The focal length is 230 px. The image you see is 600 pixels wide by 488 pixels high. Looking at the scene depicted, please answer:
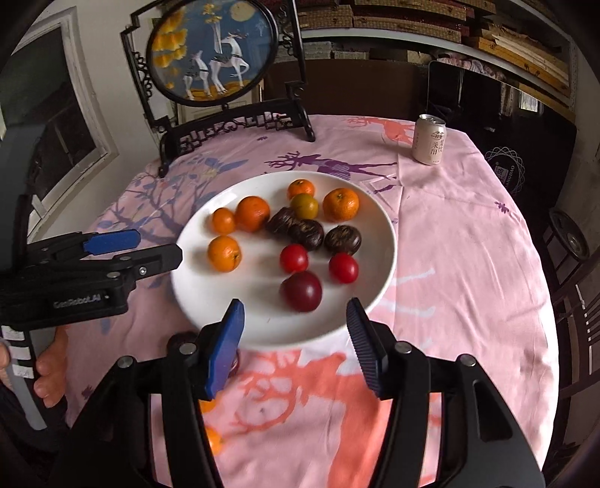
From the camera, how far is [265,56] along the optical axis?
1.260 ft

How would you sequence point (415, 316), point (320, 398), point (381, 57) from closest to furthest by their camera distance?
point (320, 398), point (415, 316), point (381, 57)

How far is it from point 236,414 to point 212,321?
9.2 cm

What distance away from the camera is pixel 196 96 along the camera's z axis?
1.373 feet

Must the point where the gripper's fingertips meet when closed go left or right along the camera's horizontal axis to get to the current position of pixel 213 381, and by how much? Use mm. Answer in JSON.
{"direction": "left", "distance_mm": 30}

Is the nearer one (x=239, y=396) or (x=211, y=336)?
(x=211, y=336)

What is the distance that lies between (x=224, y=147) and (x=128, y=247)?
41.6 cm

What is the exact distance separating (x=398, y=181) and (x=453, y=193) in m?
0.095

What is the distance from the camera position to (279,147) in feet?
1.526

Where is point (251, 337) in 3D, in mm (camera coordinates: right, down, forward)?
(-41, 82, 192)

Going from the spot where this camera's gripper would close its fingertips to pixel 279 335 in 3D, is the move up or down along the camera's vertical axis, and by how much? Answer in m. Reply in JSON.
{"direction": "down", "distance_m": 0.045}

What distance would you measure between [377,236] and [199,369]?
0.224 meters

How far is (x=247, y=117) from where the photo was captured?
1.590 feet

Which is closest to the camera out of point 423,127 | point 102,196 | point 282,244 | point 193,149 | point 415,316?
point 415,316

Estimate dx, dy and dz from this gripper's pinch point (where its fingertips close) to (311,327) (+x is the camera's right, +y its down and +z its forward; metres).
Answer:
(0.012, 0.037, 0.068)

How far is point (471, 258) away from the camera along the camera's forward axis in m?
0.226

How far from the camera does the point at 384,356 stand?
0.070 m

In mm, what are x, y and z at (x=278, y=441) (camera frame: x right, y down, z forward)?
(-15, 163, 141)

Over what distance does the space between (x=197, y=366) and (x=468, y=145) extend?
25.74 inches

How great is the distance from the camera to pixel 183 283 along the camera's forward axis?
22.8 cm

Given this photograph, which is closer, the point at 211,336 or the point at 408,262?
the point at 211,336

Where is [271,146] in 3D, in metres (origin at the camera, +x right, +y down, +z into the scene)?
(-0.055, -0.215, 0.473)

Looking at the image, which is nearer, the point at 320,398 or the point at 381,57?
the point at 320,398

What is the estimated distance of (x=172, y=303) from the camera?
0.802ft

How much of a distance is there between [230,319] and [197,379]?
36mm

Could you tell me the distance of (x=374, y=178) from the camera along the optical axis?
13.70 inches

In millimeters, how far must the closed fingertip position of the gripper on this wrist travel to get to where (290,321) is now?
89
